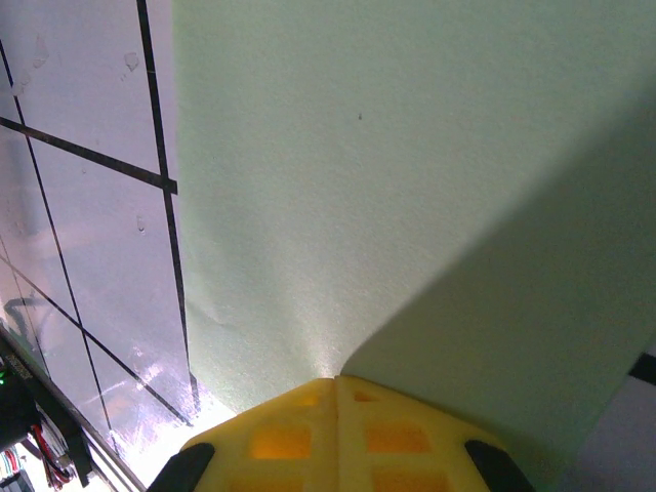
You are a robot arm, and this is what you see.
Query: Need depth of the surface at [393, 432] from the camera. (in centimetres)
Result: Close to 7.0 cm.
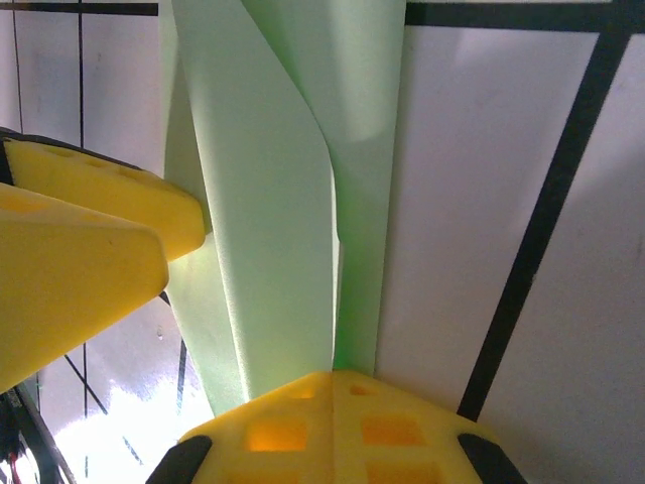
Query: Need depth of the surface at [542, 199] from the camera. (in centimetres)
Result: Close to 6.5 cm.
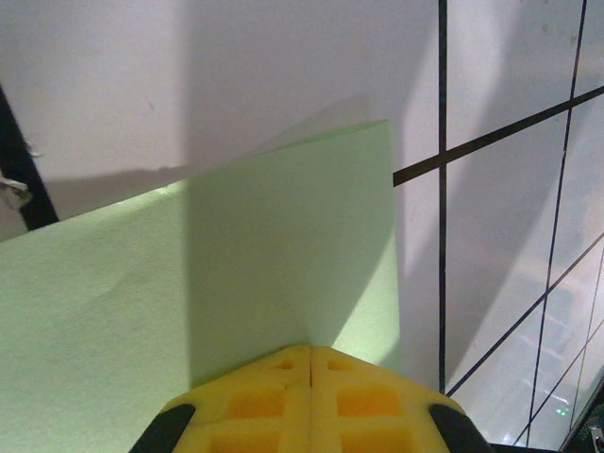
Query: Need depth of the surface at [344, 214] from the camera. (in centimetres)
Result: Close to 9.0 cm.
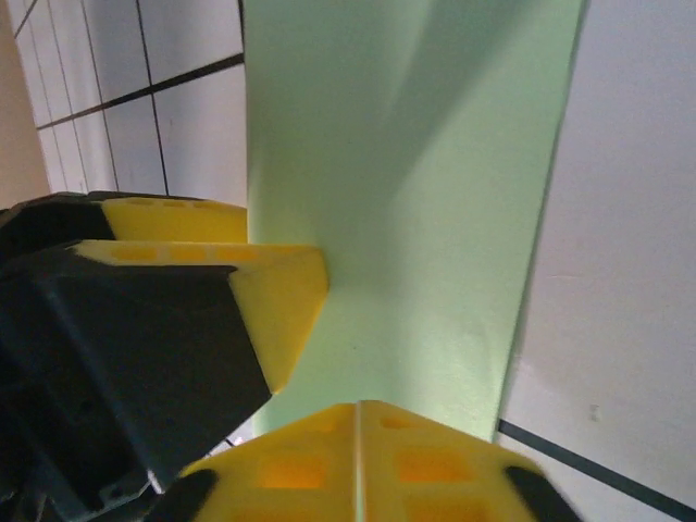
Query: Need depth of the surface at [471, 308] from the camera. (in centimetres)
Result: Close to 10.5 cm.
